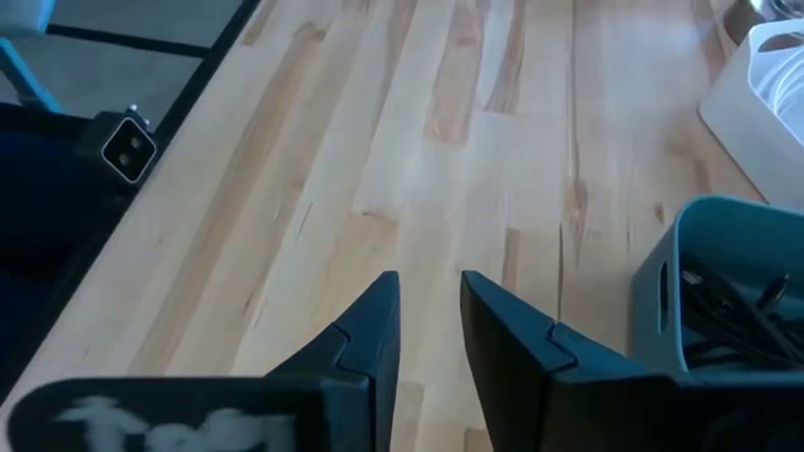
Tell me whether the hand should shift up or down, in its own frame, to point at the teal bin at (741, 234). down
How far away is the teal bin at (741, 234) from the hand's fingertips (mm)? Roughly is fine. 274 mm
